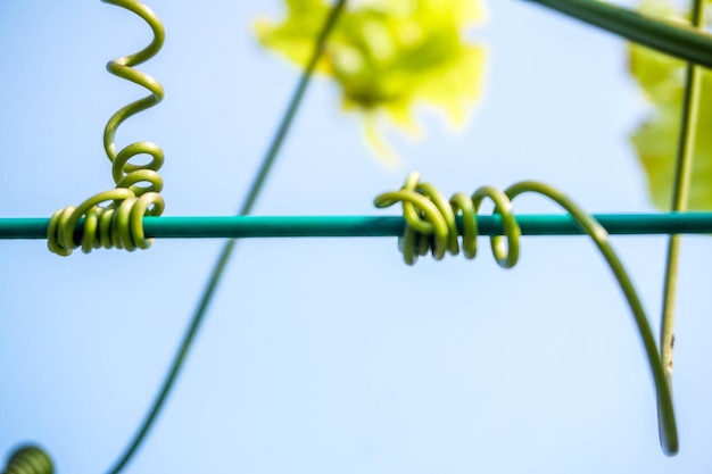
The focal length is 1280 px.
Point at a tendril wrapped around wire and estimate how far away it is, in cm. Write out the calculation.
Position in the image: (445, 238)
Edge pixels: (406, 179), (670, 390)
Size in pixels = √((670 − 406)² + (390 − 179)²) = 338 px
Real size ≈ 4.6 cm
Depth = focal length × real size ÷ size in pixels = 1280 × 4.6 ÷ 338 = 17.4 cm
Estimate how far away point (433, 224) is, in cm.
17.4
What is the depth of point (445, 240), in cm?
17.4
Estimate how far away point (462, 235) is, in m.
0.18
